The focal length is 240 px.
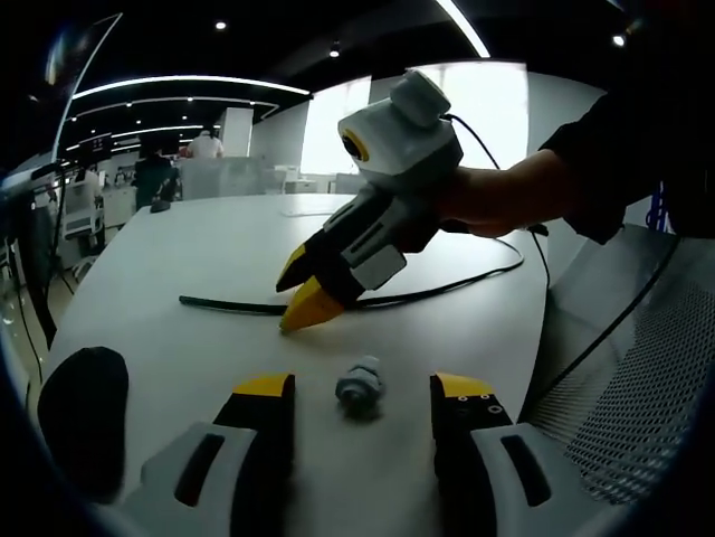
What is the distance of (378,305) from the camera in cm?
21.7

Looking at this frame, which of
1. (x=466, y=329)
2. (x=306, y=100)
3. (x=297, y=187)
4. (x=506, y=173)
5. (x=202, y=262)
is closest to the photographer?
(x=506, y=173)

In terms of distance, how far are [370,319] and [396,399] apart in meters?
0.084

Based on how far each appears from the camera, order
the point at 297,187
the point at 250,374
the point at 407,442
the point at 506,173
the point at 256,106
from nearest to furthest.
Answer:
the point at 407,442, the point at 250,374, the point at 506,173, the point at 297,187, the point at 256,106

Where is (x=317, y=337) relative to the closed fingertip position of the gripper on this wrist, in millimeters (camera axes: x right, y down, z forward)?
(-35, -10, 49)

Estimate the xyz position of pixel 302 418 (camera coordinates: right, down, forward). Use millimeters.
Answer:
(-30, 75, 99)

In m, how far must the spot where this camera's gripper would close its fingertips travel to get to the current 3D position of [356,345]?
0.047

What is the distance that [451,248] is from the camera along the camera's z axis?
467 mm

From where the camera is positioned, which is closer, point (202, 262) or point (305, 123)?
point (202, 262)

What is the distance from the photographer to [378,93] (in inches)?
118.13

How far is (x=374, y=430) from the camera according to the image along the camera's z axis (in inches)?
3.89

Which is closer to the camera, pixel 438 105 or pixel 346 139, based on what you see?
pixel 438 105

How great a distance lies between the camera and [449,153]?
0.135 m

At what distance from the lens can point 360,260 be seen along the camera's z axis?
6.06 inches

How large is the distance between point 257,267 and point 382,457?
0.793 feet

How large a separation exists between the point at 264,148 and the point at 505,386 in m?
7.020

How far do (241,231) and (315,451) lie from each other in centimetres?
42.4

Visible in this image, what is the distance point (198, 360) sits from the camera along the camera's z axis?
118 mm

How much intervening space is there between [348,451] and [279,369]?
0.066 meters

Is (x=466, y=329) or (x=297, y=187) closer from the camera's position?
(x=466, y=329)

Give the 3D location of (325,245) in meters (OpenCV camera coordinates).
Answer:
(-0.029, -0.020, 0.185)

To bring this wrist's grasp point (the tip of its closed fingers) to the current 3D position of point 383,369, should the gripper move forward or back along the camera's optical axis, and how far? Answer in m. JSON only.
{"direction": "forward", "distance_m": 0.026}

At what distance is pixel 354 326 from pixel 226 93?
6.375 metres

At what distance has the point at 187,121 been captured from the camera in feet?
14.548

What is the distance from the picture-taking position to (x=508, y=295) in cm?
27.3

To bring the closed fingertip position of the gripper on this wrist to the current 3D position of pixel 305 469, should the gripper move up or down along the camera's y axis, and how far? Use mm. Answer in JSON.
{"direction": "down", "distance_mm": 28}

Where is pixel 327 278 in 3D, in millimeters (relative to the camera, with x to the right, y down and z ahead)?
(-23, 5, 159)
